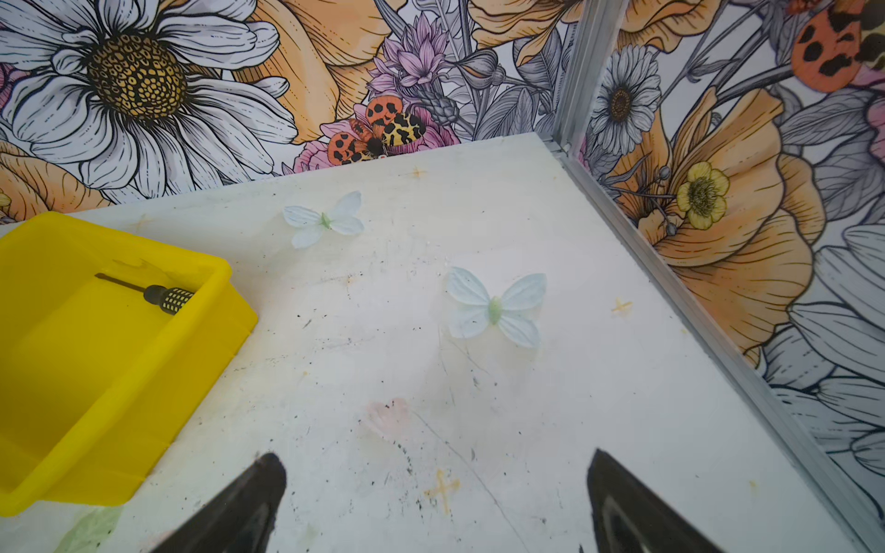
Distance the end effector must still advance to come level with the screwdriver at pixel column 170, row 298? 0.20 metres in the pointing direction.
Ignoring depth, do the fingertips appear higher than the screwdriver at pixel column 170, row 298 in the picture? No.
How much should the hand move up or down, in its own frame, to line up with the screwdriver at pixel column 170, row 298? Go 0.05 metres down.
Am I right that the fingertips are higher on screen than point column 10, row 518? Yes.
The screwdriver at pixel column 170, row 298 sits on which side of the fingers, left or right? Easy: left.
